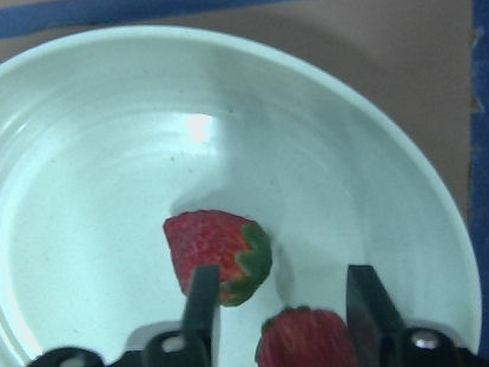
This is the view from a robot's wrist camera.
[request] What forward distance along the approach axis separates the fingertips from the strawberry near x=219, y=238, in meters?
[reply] roughly 0.012 metres
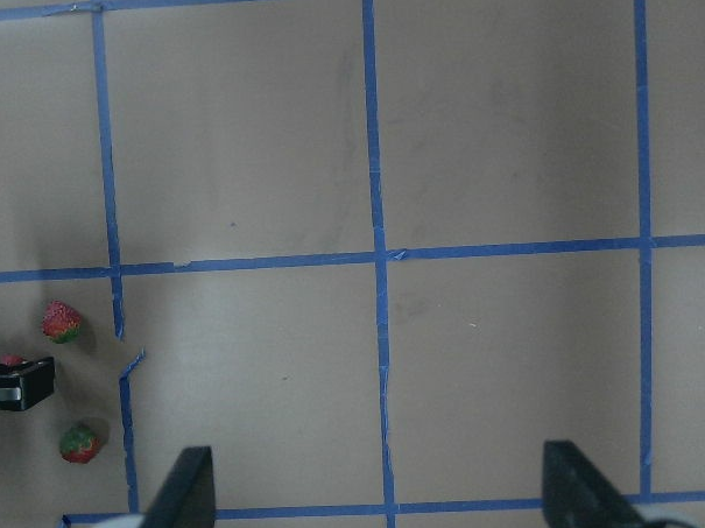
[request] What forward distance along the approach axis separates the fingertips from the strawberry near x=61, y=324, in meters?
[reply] roughly 0.323 metres
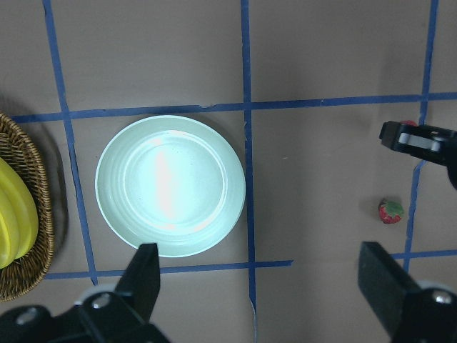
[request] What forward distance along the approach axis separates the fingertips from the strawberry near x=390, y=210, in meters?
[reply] roughly 0.305 metres
